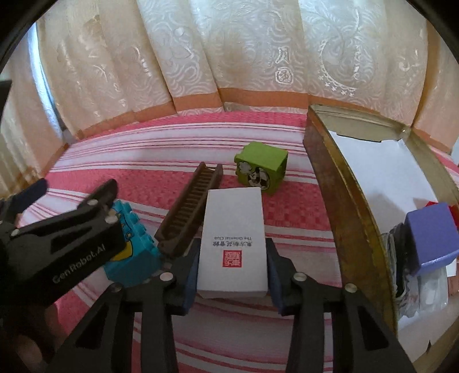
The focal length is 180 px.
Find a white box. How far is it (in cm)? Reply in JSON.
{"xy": [231, 270], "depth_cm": 9.4}
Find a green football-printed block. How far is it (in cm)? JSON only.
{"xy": [260, 163], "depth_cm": 14.5}
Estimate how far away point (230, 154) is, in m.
0.207
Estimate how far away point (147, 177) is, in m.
0.197
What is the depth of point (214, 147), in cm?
21.9
